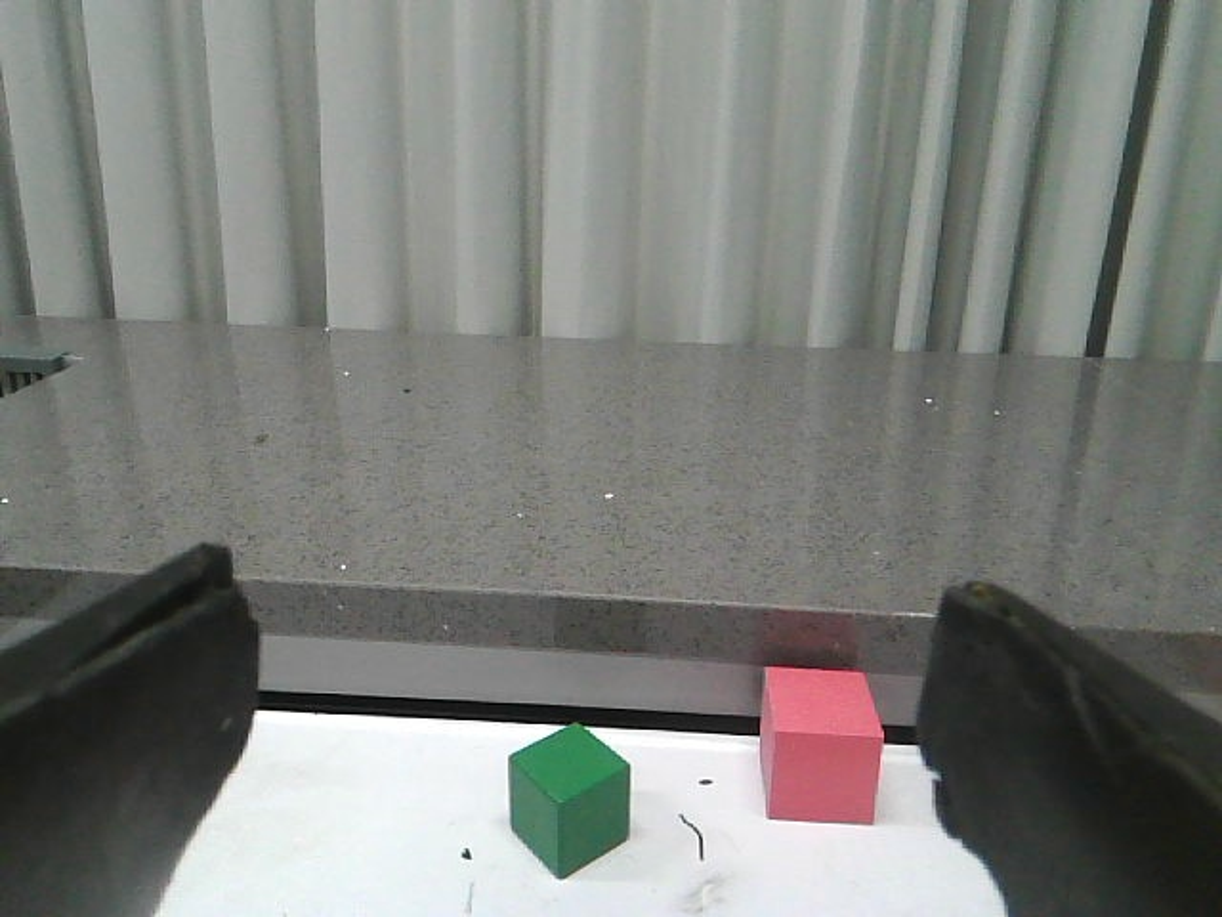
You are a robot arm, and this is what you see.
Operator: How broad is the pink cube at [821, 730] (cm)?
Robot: 6.8
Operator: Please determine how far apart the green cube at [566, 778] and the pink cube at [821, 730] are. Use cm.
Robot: 14.2
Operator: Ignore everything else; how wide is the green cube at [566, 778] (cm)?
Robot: 7.5
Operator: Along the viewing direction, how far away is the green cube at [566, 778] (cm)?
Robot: 49.3
